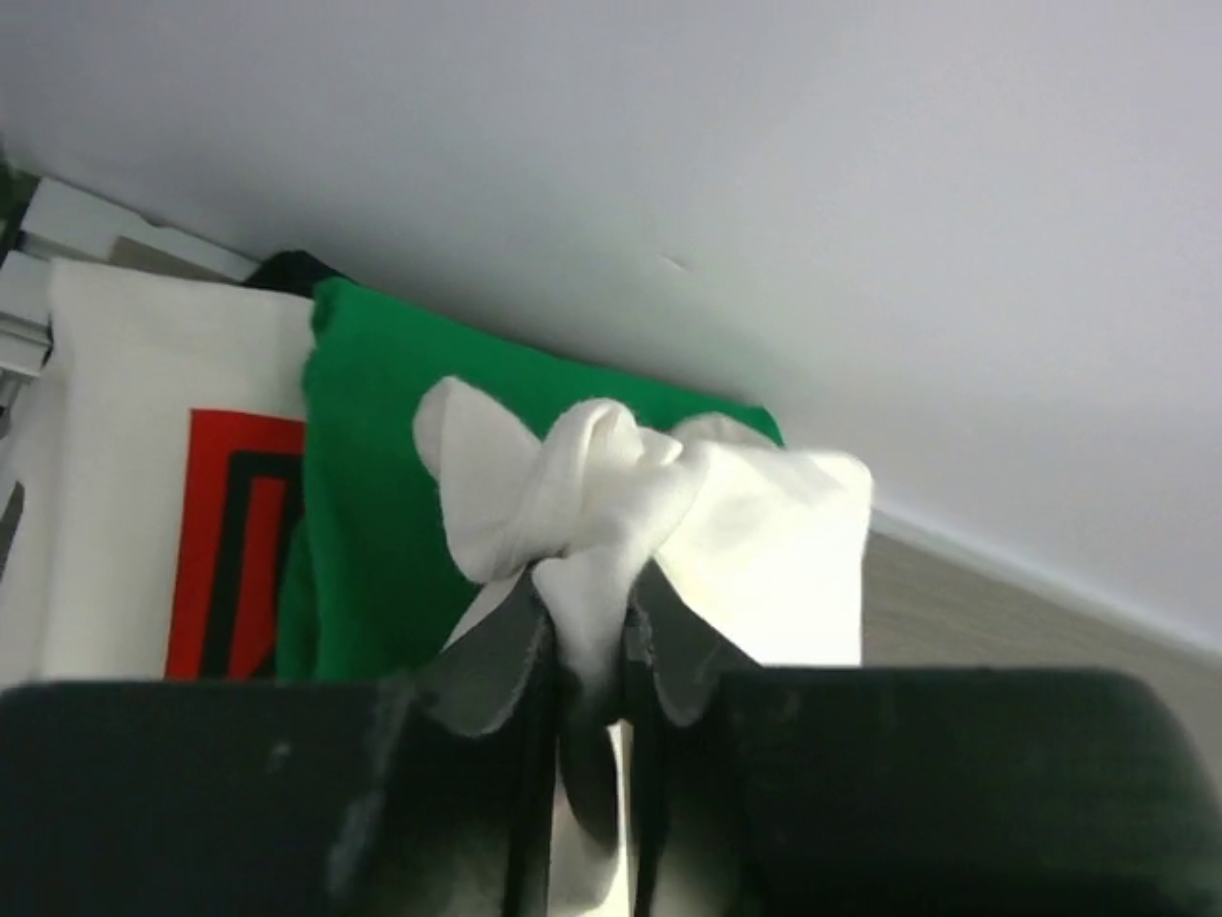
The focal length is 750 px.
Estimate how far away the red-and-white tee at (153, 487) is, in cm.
19.7
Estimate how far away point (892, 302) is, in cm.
24.7
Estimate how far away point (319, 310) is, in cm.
21.9
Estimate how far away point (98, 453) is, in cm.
19.6
